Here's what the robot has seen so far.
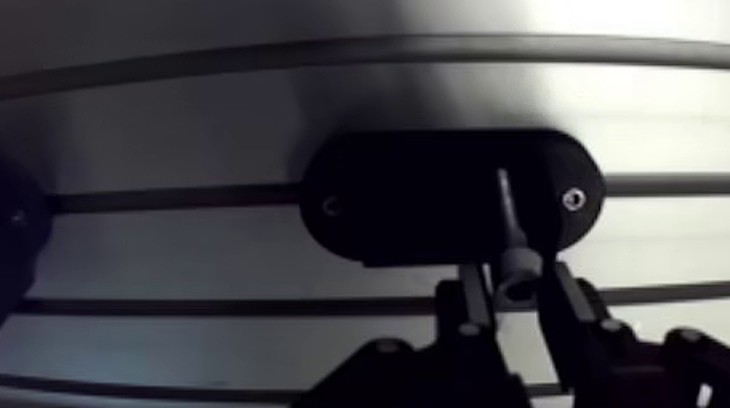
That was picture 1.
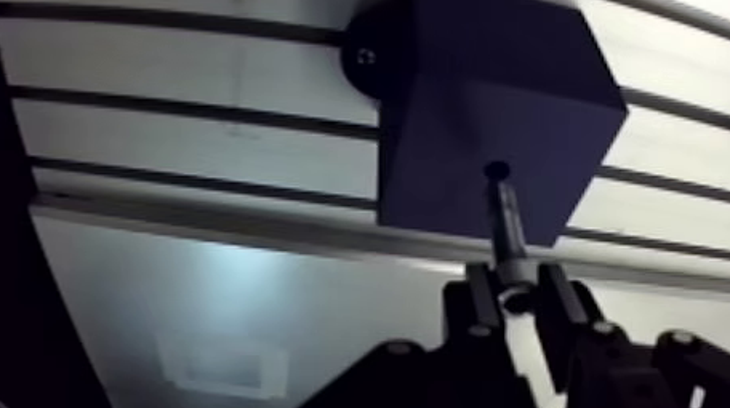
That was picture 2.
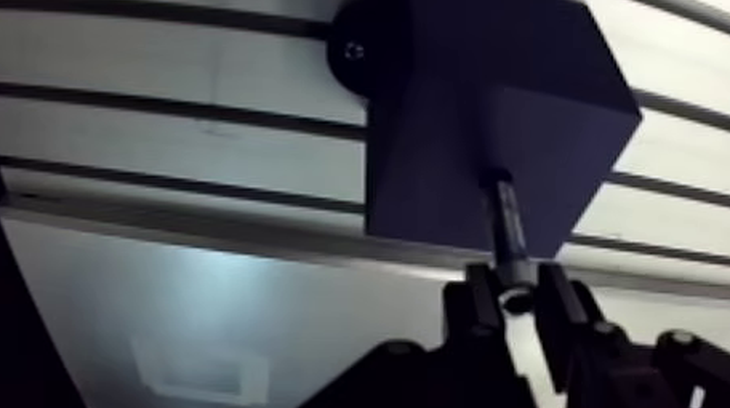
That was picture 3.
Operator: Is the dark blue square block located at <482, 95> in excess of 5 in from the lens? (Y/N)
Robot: Y
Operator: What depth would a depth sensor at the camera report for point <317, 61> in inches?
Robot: 9.7 in
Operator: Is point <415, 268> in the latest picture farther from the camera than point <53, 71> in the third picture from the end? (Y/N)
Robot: Y
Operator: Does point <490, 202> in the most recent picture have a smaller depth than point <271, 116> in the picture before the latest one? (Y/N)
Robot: Y
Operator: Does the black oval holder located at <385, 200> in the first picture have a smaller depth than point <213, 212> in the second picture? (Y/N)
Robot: Y
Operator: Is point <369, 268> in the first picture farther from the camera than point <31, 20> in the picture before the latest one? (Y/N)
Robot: N
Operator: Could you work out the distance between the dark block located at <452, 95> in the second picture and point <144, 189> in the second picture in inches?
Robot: 8.1 in
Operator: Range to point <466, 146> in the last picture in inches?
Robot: 7.3 in
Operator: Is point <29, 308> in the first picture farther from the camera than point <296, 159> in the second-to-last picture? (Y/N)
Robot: N
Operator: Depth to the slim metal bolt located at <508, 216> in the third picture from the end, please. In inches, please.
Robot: 7.2 in
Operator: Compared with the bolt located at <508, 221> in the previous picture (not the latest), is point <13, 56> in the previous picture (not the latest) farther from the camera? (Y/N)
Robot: Y
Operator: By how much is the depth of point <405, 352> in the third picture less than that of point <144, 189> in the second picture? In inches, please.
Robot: 8.0 in
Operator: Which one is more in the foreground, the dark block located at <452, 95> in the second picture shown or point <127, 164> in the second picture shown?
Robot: the dark block located at <452, 95> in the second picture shown
